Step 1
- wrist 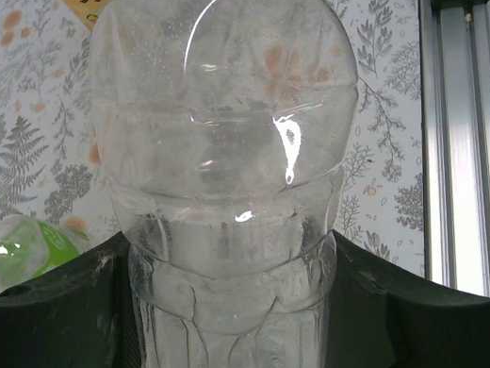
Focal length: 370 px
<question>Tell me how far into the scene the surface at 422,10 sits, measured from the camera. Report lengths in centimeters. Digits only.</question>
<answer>40.2</answer>
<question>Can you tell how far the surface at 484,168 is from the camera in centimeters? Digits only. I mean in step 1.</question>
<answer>33.6</answer>
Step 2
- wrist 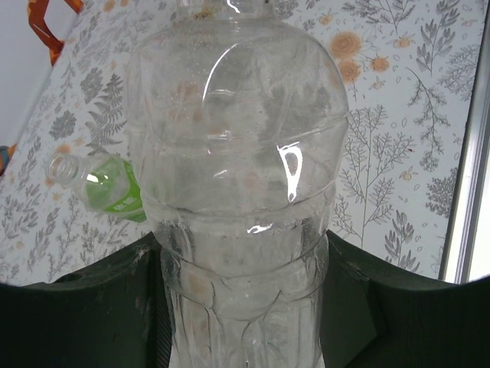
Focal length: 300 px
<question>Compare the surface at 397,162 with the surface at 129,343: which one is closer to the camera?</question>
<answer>surface at 129,343</answer>
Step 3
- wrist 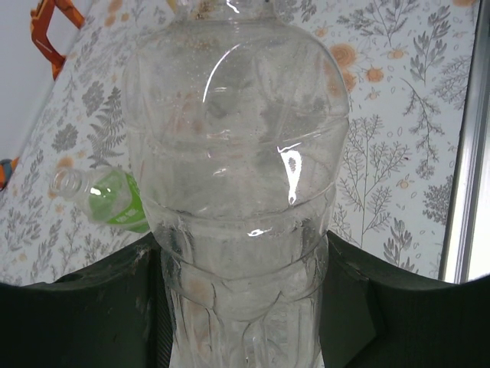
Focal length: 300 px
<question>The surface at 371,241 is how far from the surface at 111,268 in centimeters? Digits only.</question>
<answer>29.7</answer>
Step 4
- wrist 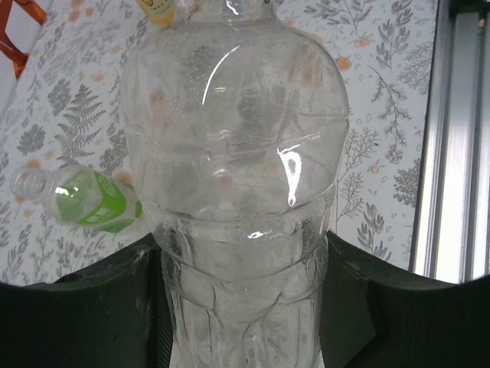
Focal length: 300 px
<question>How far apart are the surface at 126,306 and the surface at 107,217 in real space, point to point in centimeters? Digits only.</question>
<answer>28.6</answer>
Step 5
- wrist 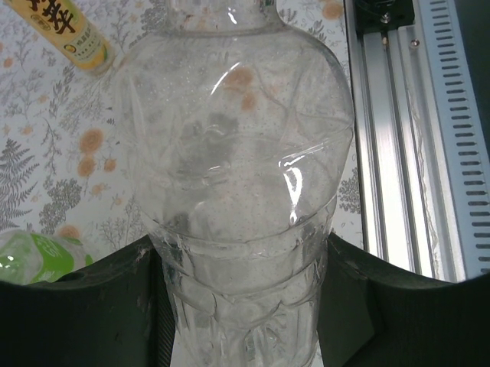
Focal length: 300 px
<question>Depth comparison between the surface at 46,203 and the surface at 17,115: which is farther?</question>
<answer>surface at 17,115</answer>
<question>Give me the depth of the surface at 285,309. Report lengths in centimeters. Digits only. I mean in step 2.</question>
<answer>11.8</answer>
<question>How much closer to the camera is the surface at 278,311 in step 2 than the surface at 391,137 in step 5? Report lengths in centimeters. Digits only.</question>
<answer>22.9</answer>
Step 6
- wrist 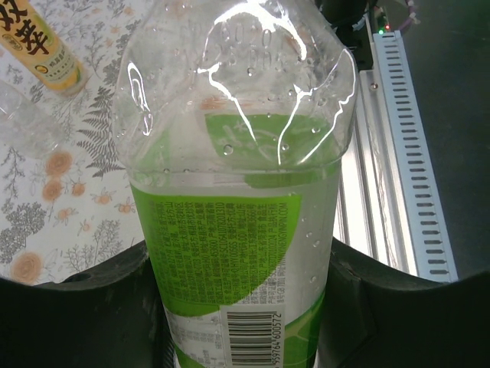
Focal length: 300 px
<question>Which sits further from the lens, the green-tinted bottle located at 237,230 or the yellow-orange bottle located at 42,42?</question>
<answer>yellow-orange bottle</answer>
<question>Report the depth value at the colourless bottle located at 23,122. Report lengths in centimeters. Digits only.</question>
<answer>39.2</answer>
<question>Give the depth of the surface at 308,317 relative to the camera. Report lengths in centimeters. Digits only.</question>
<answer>8.4</answer>
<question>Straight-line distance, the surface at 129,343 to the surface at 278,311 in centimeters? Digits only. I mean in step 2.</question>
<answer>5.8</answer>
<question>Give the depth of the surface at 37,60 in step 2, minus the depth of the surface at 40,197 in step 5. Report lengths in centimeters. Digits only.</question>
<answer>17.7</answer>
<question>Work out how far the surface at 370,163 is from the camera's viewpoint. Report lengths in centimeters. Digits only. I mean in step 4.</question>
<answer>33.7</answer>
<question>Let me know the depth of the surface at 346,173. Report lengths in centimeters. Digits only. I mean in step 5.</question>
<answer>34.7</answer>
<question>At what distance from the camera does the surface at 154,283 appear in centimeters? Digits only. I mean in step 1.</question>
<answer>10.5</answer>
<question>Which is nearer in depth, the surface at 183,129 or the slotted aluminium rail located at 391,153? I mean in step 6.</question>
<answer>surface at 183,129</answer>
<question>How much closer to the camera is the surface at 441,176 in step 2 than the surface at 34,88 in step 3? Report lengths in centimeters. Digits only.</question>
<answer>31.0</answer>
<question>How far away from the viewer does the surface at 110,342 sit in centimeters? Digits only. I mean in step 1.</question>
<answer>8.9</answer>
